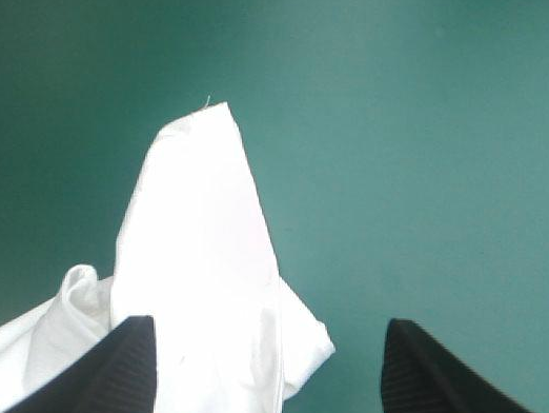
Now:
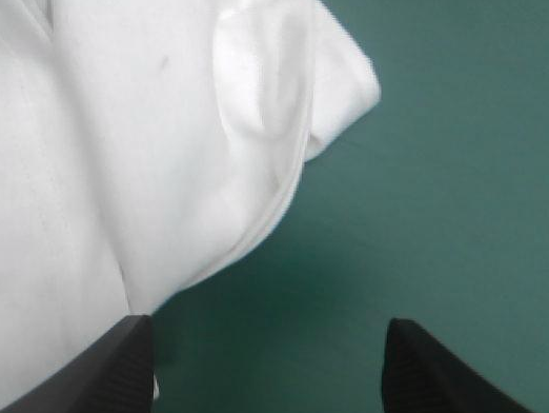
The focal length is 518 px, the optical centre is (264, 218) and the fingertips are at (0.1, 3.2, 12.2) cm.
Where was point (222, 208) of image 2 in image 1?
out of view
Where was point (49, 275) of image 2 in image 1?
out of view
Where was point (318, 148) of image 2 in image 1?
[292, 390]
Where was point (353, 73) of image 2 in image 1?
[313, 338]
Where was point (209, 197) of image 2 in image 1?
out of view
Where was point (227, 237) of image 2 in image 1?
out of view
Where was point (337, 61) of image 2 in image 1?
[301, 329]
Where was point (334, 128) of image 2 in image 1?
[303, 375]
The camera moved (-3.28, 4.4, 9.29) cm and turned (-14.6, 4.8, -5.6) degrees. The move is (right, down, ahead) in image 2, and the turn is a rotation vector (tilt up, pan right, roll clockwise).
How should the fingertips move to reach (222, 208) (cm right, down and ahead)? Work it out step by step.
Match in image 1: out of view, so can't triangulate
Depth ≈ 18.5 cm
Right of the camera = (x − centre x) × depth / focal length = (222 − 264) × 18.5 / 518 = -1.5 cm
Down from the camera = (y − centre y) × depth / focal length = (208 − 218) × 18.5 / 518 = -0.4 cm
From the fingertips = (right, down, depth) − fingertips = (-1.5, -0.4, 18.5) − (0.1, 3.2, 12.2) = (-1.6, -3.6, 6.3) cm
If I closed now, would that point be between the fingertips? no
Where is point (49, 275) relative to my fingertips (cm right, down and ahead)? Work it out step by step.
Match in image 1: out of view, so can't triangulate
Depth ≈ 18.4 cm
Right of the camera = (x − centre x) × depth / focal length = (49 − 264) × 18.4 / 518 = -7.6 cm
Down from the camera = (y − centre y) × depth / focal length = (275 − 218) × 18.4 / 518 = 2.0 cm
From the fingertips = (right, down, depth) − fingertips = (-7.6, 2.0, 18.4) − (0.1, 3.2, 12.2) = (-7.7, -1.2, 6.2) cm
If I closed now, would that point be between the fingertips? no
